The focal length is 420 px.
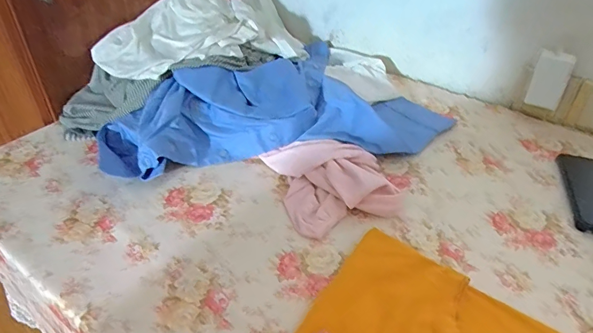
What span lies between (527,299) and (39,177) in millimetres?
625

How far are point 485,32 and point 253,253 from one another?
575mm

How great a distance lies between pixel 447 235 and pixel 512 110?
0.36m

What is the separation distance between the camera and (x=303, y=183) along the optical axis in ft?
1.85

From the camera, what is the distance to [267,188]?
1.866 feet

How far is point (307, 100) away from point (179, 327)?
0.37m

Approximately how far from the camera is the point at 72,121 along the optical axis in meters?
0.66

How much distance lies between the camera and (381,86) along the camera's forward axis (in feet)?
2.52

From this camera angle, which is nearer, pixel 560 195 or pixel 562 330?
pixel 562 330

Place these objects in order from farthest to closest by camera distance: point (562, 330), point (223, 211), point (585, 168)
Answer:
point (585, 168) > point (223, 211) > point (562, 330)

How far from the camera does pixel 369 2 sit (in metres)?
0.85

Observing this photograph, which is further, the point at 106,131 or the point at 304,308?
the point at 106,131

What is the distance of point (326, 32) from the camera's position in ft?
2.94

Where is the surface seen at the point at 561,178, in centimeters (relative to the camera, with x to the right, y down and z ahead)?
(37.9, 1.7, 59.9)

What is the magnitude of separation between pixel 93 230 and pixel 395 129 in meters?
0.45

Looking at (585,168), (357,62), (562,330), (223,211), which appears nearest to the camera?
(562,330)

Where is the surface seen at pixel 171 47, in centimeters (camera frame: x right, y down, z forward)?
(-20.9, -19.9, 69.8)

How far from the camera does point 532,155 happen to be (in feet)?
2.12

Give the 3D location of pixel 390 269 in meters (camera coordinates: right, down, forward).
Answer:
(0.099, 0.109, 0.441)

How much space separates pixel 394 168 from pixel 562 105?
34.1cm

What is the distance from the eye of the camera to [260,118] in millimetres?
627

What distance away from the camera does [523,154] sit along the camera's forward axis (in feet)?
2.12

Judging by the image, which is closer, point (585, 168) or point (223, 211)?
point (223, 211)
